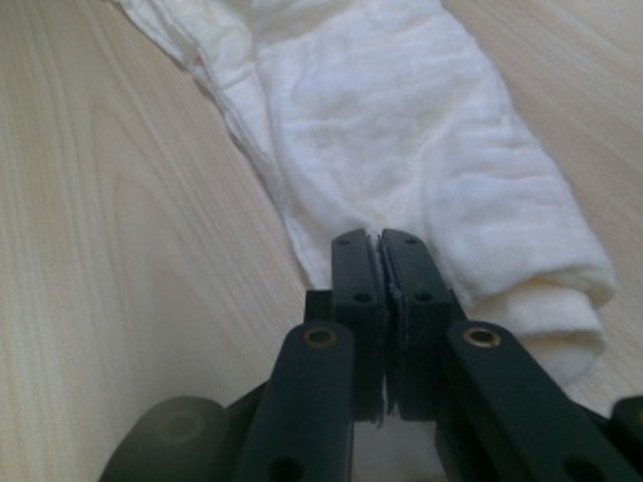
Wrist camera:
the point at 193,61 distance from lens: 16.9 cm
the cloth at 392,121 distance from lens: 11.3 cm
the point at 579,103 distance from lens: 12.8 cm
